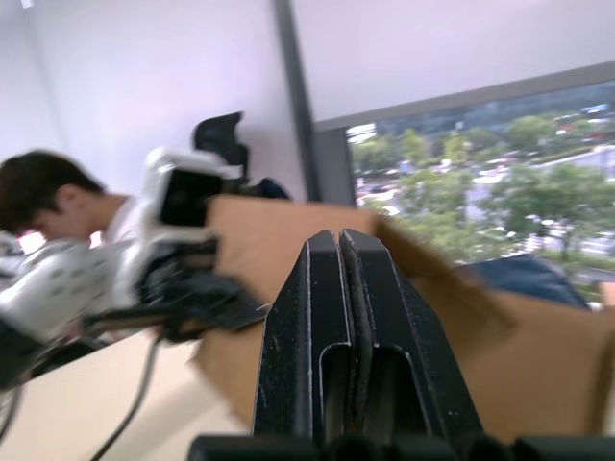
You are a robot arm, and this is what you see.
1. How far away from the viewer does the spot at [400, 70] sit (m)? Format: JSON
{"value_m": 0.881}
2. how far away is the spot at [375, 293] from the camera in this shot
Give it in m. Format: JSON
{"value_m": 0.069}
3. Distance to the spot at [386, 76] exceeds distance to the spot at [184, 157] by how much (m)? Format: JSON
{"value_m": 0.674}
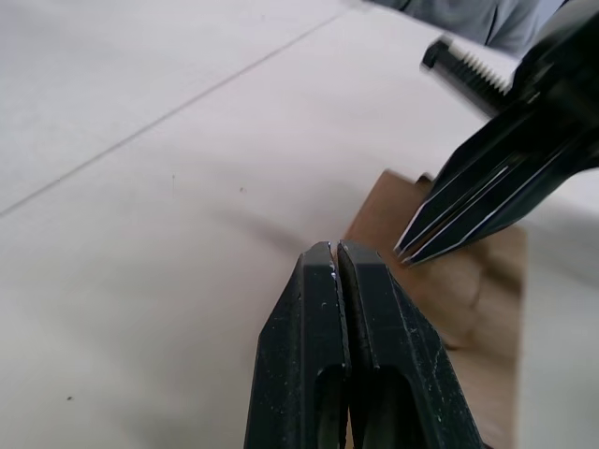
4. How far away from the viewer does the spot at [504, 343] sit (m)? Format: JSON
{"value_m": 0.113}
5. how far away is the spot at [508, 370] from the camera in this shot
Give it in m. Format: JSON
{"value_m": 0.112}
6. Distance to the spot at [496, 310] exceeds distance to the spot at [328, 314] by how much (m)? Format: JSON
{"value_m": 0.052}
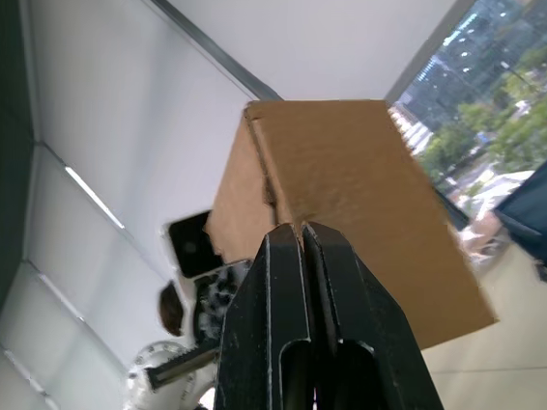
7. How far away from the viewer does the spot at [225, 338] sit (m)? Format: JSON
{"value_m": 0.063}
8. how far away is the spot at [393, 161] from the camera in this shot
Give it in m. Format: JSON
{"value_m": 0.130}
